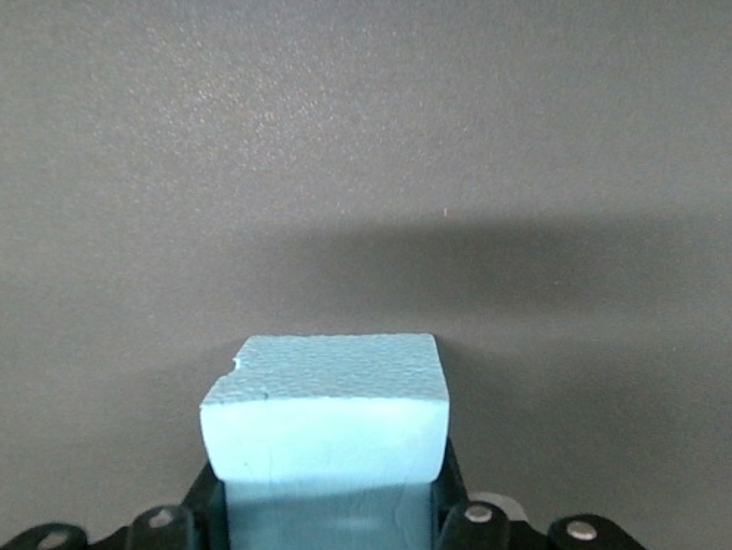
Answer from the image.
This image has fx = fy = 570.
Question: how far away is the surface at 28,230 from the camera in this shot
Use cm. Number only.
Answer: 17.9

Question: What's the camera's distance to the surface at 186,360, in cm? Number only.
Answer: 18.4

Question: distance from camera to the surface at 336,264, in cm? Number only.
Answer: 17.8

